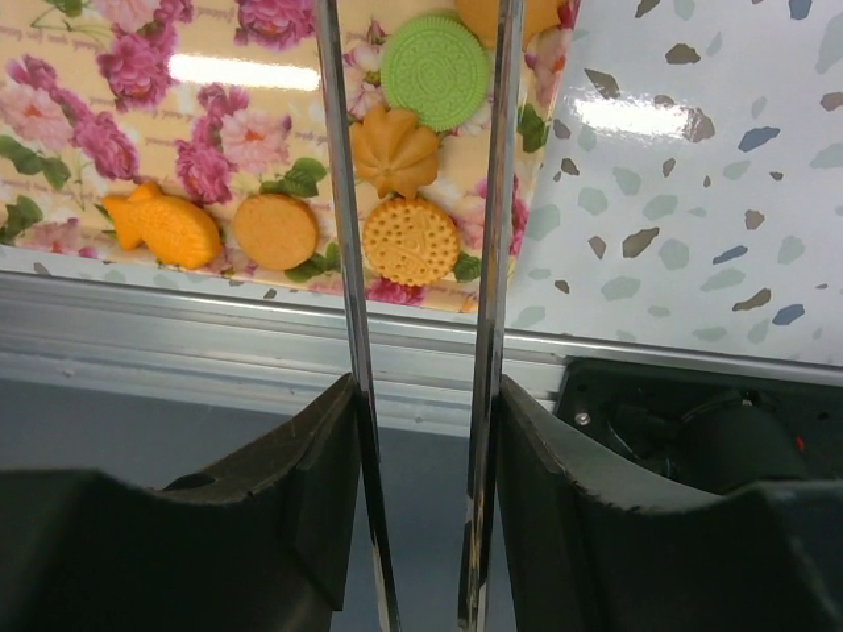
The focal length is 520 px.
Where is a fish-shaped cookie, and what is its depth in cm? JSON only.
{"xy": [179, 233], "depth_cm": 25.4}
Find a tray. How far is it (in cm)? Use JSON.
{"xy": [189, 95], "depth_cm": 23.1}
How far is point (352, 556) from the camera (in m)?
0.44
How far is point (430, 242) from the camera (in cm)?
25.3
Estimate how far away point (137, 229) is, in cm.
26.2
